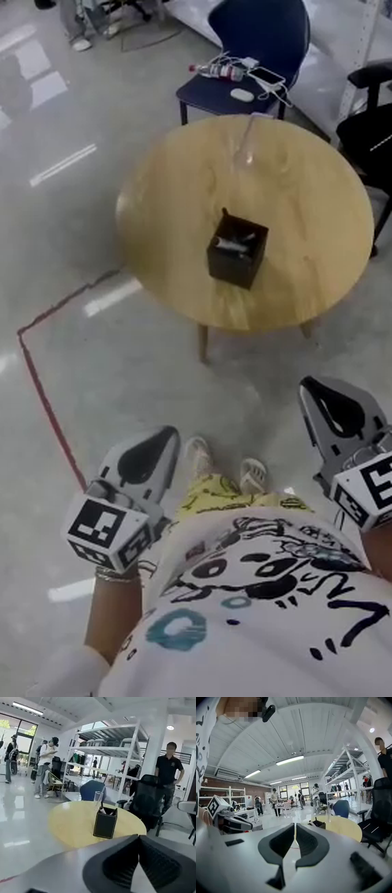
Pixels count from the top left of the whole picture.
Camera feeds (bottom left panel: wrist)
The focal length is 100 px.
Operator: From the point at [99, 739], how far is the point at [90, 771]? (in feet) Don't use digits.
Robot: Twenty feet.
Operator: From the point at [80, 813], how far is the point at [104, 762]? (in feet) Don't use digits.
Robot: Twenty-seven feet.
Operator: From the point at [134, 800], how far is the point at [170, 811]? (in feet) Don't use digits.
Robot: Two feet.
Operator: Which one is more distant from the lens: the point at [170, 811] or the point at [171, 789]?
Robot: The point at [171, 789].
